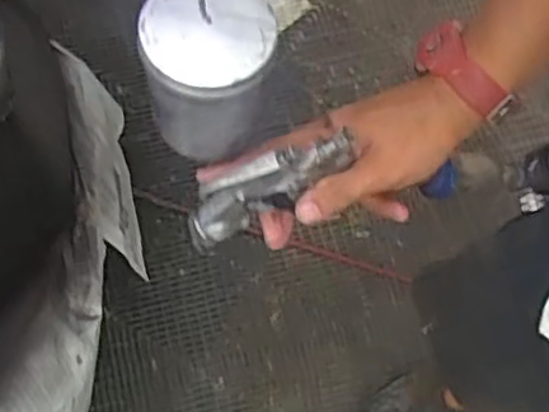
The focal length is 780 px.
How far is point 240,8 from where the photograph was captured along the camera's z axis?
1.465ft

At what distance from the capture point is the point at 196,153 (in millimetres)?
505

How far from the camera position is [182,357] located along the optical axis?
1416 millimetres

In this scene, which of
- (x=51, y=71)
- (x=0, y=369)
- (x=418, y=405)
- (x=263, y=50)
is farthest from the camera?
(x=418, y=405)

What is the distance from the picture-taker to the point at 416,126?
509 mm

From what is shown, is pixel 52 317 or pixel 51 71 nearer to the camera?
pixel 52 317

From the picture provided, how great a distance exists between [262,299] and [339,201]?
0.965m

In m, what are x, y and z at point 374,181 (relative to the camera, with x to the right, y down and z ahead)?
(0.065, -0.016, 0.508)

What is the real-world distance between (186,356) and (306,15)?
77.0 cm

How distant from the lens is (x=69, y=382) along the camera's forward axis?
802 mm

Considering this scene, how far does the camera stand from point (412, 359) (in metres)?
1.420

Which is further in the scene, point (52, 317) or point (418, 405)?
point (418, 405)

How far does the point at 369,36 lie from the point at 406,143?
1.221 m

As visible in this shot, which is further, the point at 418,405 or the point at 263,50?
the point at 418,405

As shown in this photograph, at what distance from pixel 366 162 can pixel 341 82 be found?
117.7cm

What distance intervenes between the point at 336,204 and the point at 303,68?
1169 mm

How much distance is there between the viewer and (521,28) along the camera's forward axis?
48.8 cm

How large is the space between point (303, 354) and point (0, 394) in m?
0.831

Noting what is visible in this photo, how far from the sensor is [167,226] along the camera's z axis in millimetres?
1501

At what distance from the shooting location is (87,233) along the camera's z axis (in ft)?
3.234

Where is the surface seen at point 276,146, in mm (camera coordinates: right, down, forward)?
(1, -39, 509)

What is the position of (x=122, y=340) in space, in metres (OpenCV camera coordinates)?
(-0.273, 0.241, 1.401)

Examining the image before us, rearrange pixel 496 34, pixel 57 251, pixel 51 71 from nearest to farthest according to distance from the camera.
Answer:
pixel 496 34 < pixel 57 251 < pixel 51 71
